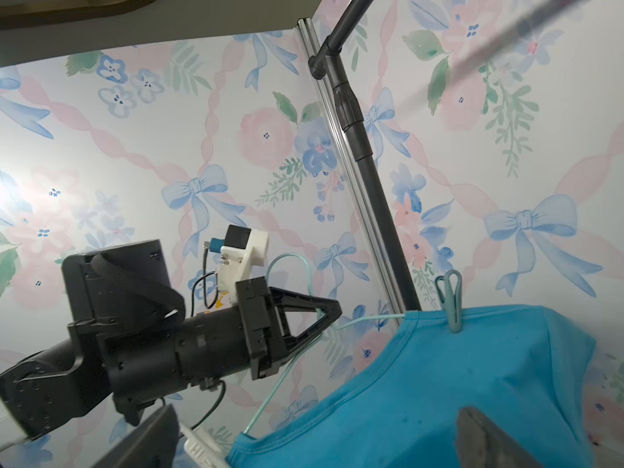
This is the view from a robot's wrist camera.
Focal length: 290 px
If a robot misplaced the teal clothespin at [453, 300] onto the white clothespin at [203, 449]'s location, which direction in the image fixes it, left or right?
right
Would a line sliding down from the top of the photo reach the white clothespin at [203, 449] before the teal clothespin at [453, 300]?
no
